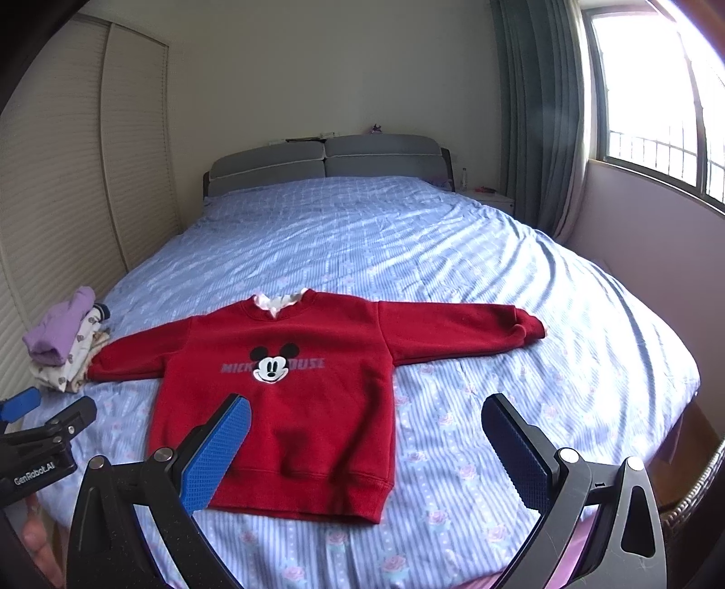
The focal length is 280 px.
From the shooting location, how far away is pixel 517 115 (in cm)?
158.4

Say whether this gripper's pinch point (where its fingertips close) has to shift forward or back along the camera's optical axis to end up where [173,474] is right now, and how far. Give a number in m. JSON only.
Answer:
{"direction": "back", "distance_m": 0.072}

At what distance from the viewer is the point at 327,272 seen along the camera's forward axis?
2.123 ft

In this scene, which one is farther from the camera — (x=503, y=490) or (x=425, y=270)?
(x=425, y=270)

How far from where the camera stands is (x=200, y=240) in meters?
1.07

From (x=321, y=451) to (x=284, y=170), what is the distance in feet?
6.38

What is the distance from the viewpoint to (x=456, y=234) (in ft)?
2.89

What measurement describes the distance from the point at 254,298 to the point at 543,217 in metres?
1.96

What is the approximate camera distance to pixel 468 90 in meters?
1.76

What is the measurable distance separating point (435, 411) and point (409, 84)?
8.086 feet

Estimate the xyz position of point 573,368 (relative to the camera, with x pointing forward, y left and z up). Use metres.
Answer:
(0.371, -0.349, -0.096)

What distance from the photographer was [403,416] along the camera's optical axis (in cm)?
34.6

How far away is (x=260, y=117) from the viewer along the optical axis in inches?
68.62

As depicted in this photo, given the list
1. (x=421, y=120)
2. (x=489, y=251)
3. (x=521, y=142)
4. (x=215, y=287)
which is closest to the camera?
(x=215, y=287)

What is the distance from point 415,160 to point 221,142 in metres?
1.60

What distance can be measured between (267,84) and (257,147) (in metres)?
0.61

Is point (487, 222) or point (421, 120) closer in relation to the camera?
point (487, 222)

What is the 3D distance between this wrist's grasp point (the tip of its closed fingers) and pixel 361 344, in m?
0.31

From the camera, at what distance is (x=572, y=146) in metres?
1.17

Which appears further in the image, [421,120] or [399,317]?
[421,120]

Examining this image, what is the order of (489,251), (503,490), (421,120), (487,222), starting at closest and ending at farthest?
1. (503,490)
2. (489,251)
3. (487,222)
4. (421,120)

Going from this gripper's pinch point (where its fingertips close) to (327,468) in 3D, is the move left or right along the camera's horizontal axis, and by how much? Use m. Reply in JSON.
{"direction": "left", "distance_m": 0.046}

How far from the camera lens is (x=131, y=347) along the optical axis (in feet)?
1.42

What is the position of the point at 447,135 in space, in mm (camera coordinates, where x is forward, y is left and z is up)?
(1998, -703, 1528)

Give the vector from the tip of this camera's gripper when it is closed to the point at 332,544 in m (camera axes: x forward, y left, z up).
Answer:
(0.082, 0.036, -0.203)

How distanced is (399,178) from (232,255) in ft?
4.20

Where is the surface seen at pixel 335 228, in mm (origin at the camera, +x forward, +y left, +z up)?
(943, 109, 292)
